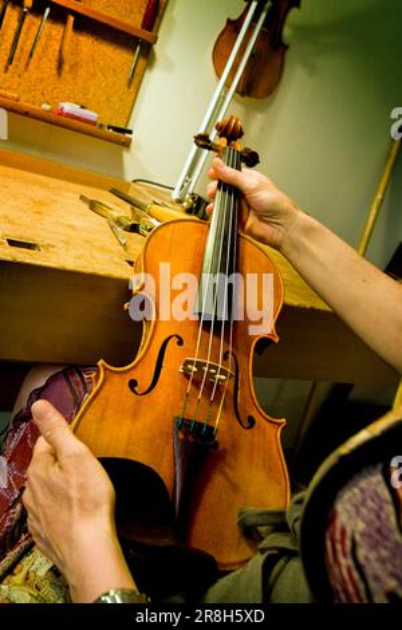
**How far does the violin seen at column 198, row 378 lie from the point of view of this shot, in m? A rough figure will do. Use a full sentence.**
The distance between the lens and the violin seen at column 198, row 378 is 0.59 m.

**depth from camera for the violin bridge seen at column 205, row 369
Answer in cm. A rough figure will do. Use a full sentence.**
The distance between the lens and the violin bridge seen at column 205, row 369 is 60 cm.

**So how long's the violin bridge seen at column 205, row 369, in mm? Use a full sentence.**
The actual length of the violin bridge seen at column 205, row 369 is close to 50 mm.

